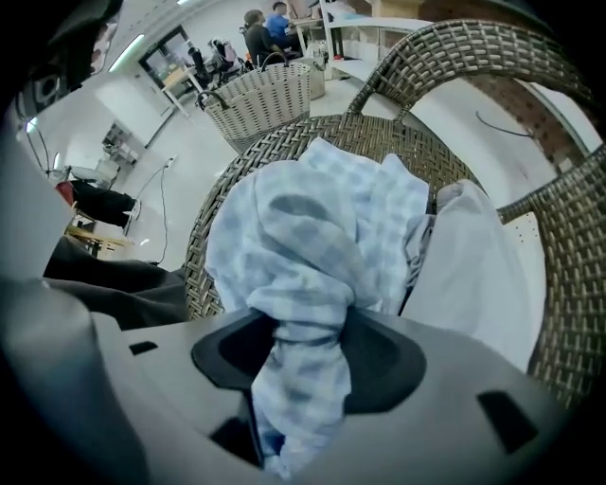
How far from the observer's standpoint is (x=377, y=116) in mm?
708

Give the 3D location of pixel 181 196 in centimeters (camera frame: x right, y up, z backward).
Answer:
(-93.7, 33.2, -84.1)

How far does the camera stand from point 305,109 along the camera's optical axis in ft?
1.22

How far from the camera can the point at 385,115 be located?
2.274 ft

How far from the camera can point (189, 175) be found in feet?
2.93

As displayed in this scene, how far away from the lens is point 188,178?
0.88 m

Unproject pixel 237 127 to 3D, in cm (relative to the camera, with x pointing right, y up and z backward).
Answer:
(-22.2, 35.7, -35.6)

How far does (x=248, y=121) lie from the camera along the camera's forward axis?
34.3 centimetres

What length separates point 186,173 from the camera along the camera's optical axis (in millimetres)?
921

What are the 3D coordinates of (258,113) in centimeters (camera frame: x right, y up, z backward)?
(-14.2, 37.0, -32.4)

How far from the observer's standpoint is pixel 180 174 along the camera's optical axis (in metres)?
0.95

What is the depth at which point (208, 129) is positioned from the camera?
1.14m
